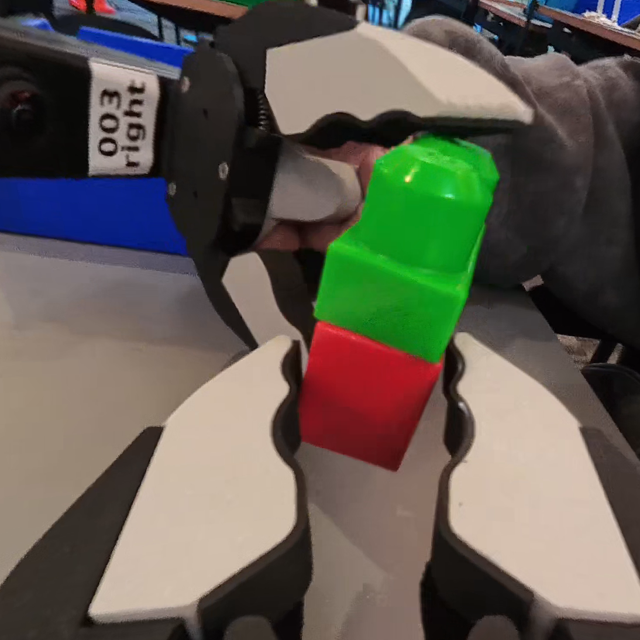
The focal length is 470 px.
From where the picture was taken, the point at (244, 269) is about 0.19 m away.
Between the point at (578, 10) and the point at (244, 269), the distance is 3.40 m.
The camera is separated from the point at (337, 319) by 0.11 m.
